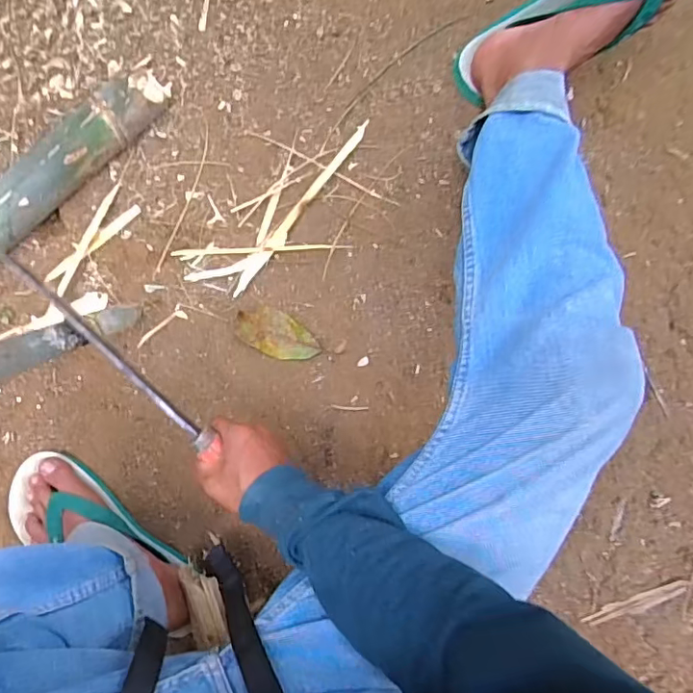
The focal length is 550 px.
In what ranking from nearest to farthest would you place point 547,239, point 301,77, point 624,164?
point 547,239
point 301,77
point 624,164

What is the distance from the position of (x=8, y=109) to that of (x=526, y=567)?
2.325 ft

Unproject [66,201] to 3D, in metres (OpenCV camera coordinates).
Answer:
(-0.324, -0.164, 0.624)

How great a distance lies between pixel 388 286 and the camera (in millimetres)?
709

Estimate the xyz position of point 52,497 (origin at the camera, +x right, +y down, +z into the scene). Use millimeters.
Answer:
(-321, 164, 553)

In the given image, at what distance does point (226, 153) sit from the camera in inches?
26.32

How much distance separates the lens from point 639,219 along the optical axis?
806mm

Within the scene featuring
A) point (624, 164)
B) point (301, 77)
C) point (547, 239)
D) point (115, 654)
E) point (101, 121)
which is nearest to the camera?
point (115, 654)

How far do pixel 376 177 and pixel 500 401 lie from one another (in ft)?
1.178

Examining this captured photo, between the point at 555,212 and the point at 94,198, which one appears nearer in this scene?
the point at 555,212

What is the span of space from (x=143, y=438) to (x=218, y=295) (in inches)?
7.44

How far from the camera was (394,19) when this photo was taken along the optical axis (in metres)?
0.724

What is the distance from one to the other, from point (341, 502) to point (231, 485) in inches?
3.94

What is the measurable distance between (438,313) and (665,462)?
369mm

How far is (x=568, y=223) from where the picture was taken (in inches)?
21.63

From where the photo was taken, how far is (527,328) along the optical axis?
0.496 meters

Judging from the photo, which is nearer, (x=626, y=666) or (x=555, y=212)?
(x=555, y=212)

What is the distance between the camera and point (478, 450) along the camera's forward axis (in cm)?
46.1

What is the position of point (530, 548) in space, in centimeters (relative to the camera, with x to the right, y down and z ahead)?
(14.7, 16.5, 44.8)

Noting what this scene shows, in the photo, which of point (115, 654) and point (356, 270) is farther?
point (356, 270)

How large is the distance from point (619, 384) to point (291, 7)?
56.1cm

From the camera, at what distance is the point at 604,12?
2.095 feet

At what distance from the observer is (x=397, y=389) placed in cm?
70.0
